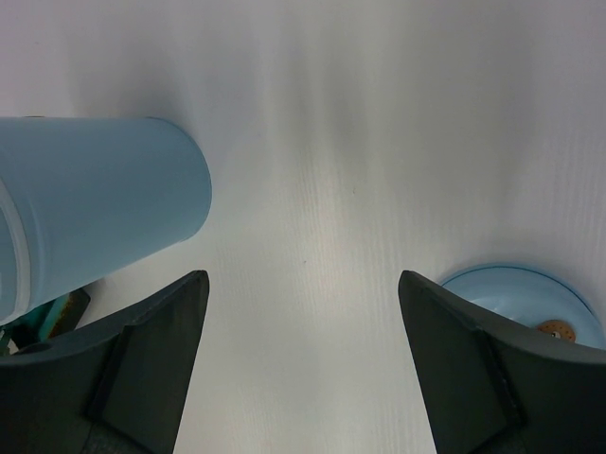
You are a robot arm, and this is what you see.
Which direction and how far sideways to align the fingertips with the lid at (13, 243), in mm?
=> About 125 millimetres to the left, I think.
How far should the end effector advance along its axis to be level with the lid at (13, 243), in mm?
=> 17 millimetres more.
